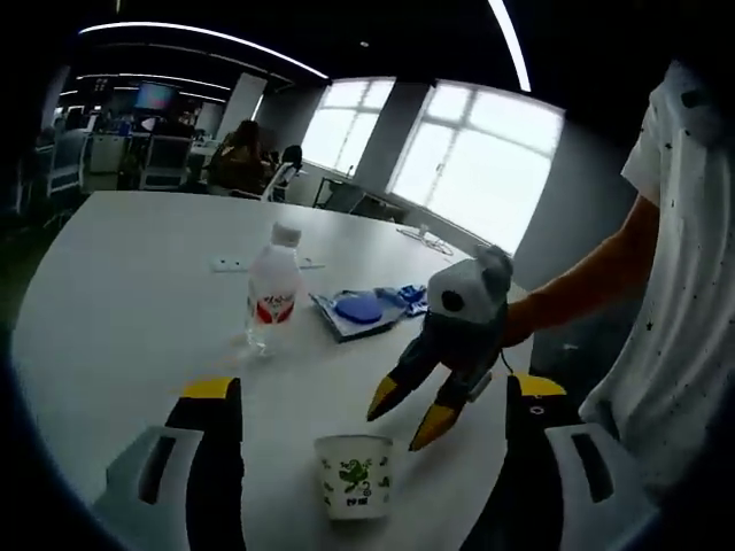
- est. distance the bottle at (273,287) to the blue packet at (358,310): 24.7 cm.
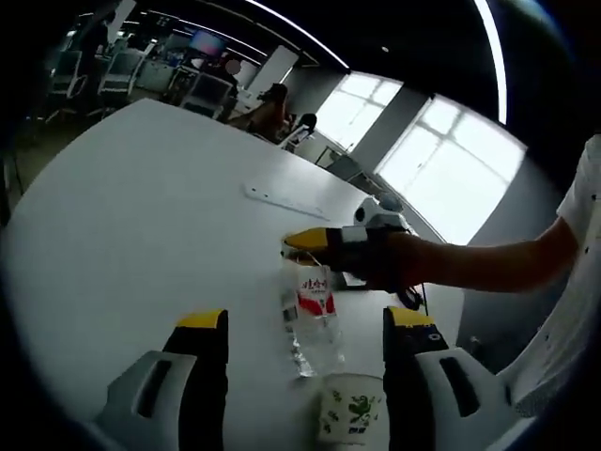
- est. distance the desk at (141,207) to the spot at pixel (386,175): 304.9 cm.
